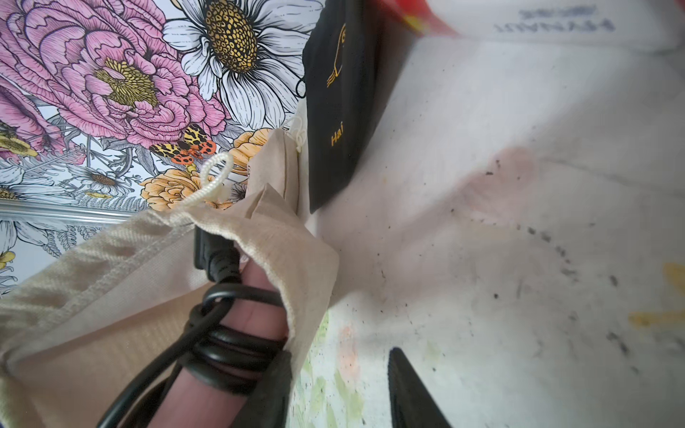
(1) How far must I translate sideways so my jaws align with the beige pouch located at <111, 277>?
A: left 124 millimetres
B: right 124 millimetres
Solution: A
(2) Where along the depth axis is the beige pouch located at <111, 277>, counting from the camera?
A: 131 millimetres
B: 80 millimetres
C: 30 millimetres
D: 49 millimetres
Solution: A
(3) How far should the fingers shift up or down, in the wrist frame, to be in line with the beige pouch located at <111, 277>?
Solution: Up 5 millimetres
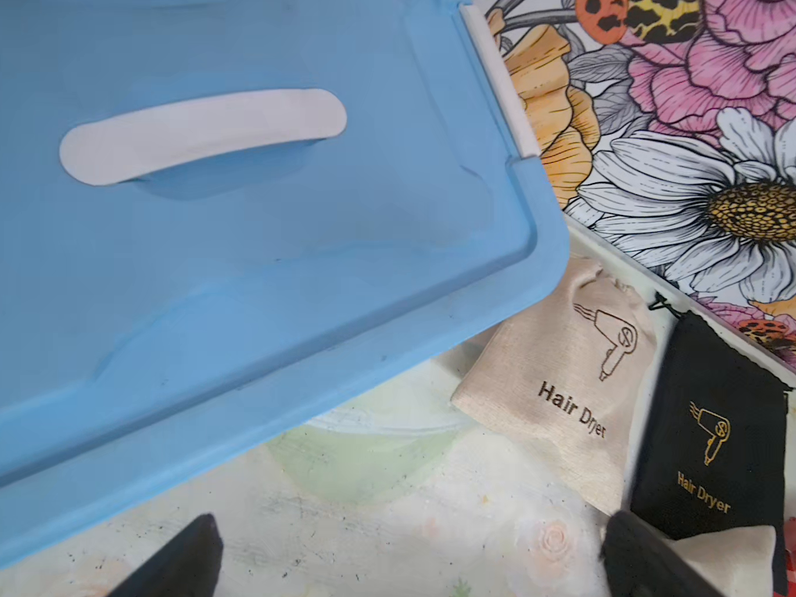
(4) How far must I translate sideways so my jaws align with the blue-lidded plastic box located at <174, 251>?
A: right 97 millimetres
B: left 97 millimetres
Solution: B
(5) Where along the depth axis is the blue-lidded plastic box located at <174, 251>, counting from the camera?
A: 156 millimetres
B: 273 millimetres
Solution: A
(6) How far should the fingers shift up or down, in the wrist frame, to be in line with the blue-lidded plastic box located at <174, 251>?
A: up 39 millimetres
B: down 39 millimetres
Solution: A
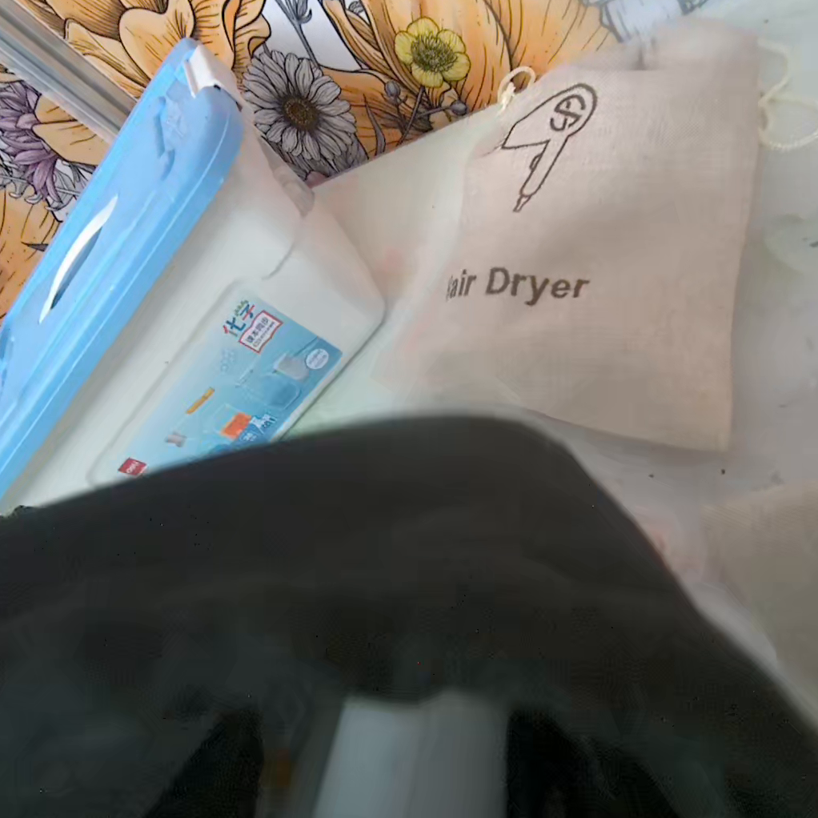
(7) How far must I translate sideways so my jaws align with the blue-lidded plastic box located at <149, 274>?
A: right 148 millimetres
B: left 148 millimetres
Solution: B
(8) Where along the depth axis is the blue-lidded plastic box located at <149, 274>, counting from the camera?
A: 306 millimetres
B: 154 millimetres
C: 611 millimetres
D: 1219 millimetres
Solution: A
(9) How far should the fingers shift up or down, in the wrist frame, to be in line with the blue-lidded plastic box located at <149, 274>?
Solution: Up 19 millimetres
